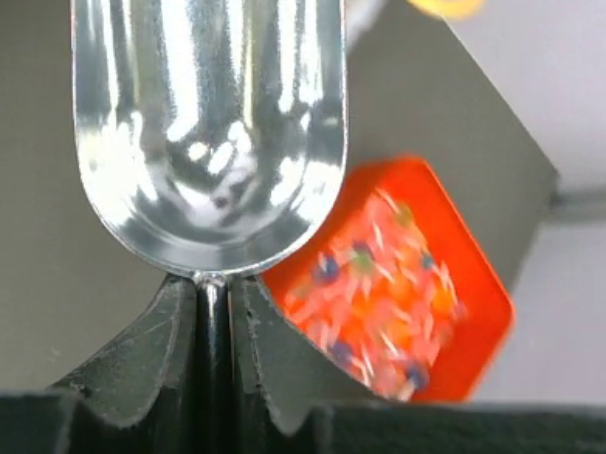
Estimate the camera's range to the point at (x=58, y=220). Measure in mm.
376 millimeters.
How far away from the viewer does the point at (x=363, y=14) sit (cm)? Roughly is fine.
It's 40 centimeters away.
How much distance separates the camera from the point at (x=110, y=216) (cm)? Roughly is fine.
Estimated at 12 centimeters.
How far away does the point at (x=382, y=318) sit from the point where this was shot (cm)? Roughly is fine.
That's 53 centimeters.
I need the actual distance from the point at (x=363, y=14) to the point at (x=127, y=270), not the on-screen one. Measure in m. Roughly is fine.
They're about 0.23 meters apart.
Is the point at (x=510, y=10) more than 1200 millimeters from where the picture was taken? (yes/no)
No.
